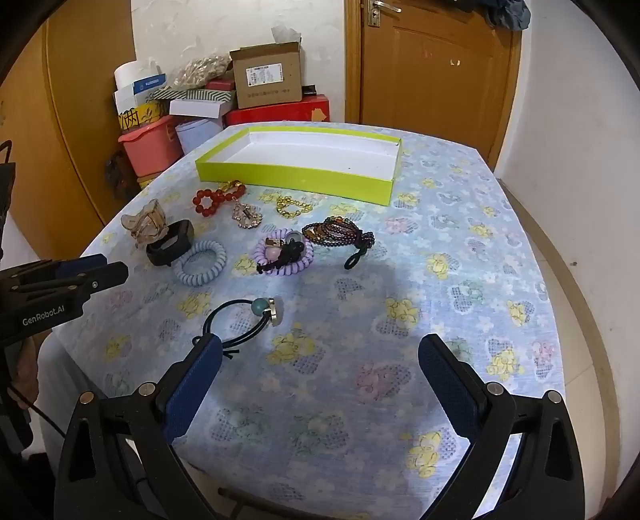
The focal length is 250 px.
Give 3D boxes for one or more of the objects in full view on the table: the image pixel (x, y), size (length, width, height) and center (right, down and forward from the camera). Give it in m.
- black cord bracelet: [291, 252], [0.041, 0.015, 0.019], [-0.030, 0.002, 0.199] m

